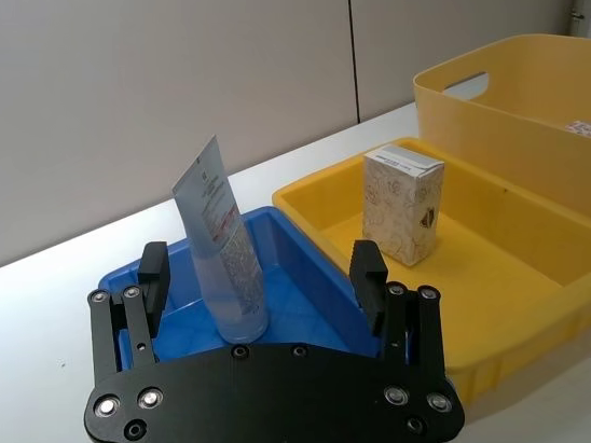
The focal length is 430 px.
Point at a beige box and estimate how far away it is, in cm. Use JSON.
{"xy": [402, 185], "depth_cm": 34.8}
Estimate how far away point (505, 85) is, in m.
0.514
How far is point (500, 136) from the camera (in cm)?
37.4
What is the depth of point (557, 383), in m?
0.285
